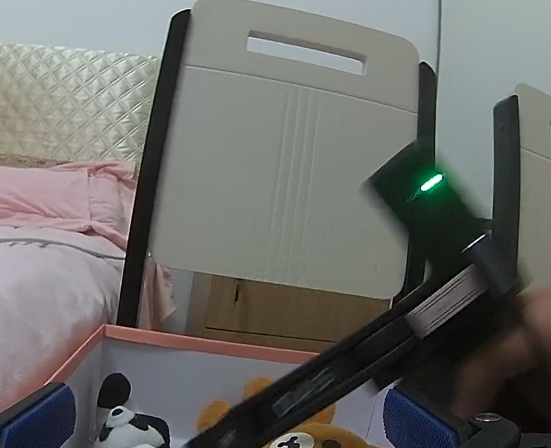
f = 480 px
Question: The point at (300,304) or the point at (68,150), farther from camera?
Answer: The point at (68,150) sits farther back.

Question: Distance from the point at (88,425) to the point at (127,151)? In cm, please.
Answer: It comes to 98.2 cm.

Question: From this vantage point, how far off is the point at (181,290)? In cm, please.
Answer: It's roughly 117.5 cm from the lens.

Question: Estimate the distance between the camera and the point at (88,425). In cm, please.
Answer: Estimated at 36.4 cm.

